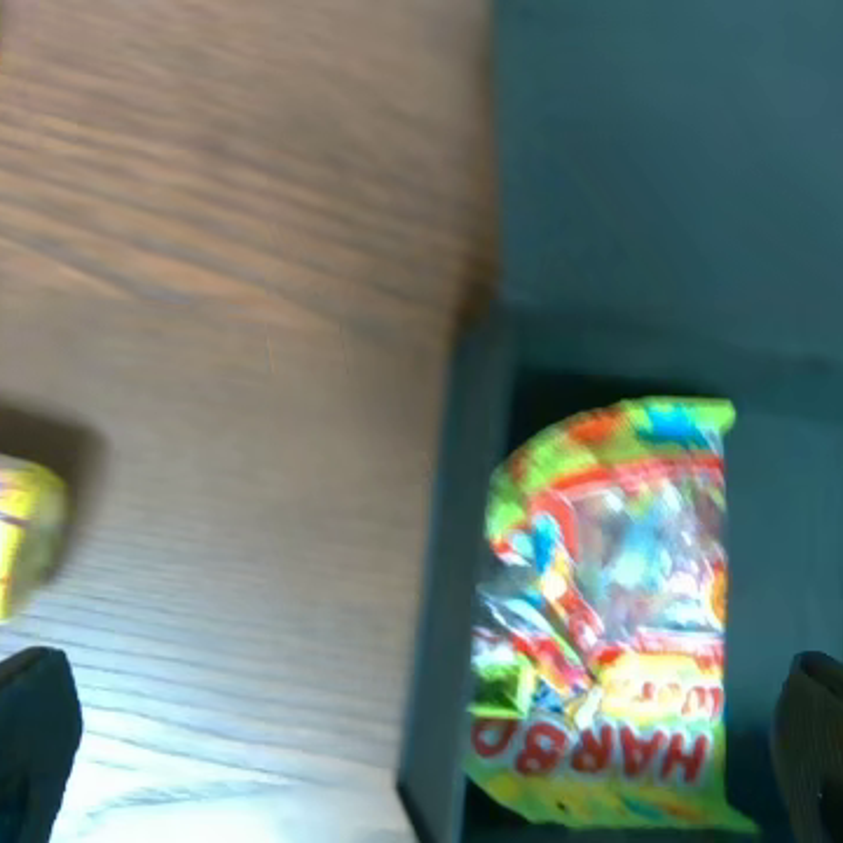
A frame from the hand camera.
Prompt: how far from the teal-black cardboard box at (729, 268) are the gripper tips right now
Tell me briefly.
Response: Close to 239 mm.

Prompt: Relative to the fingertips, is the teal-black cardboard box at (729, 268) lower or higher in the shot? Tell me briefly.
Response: In the shot, the teal-black cardboard box at (729, 268) appears higher than the fingertips.

